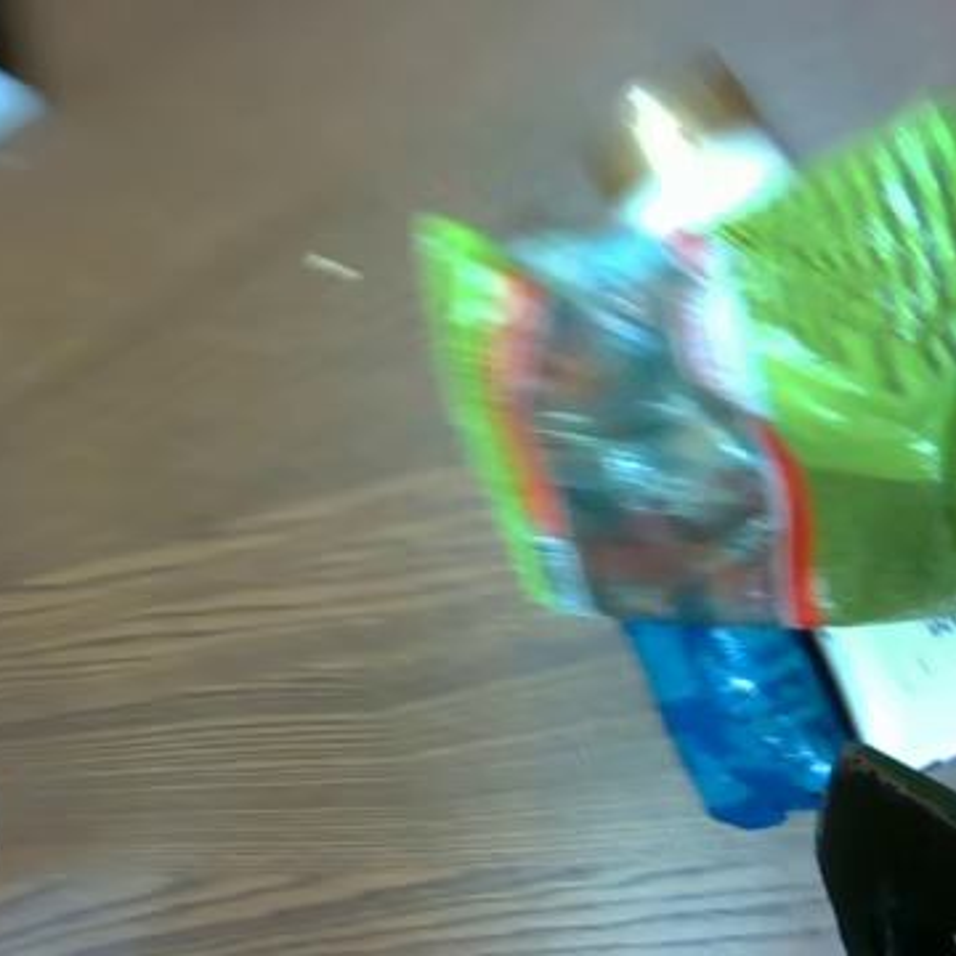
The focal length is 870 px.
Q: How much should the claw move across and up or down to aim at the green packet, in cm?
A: Shift 7.9 cm to the right and 0.1 cm up.
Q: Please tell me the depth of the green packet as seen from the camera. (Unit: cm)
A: The green packet sits about 21.8 cm away.
